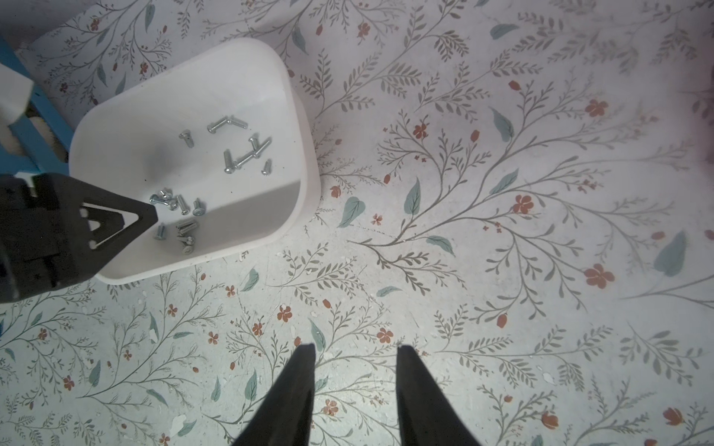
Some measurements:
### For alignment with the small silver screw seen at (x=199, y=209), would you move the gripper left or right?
left

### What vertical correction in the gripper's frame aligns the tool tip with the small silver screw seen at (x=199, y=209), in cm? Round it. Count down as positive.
3

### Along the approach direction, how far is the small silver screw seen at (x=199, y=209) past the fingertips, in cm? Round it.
19

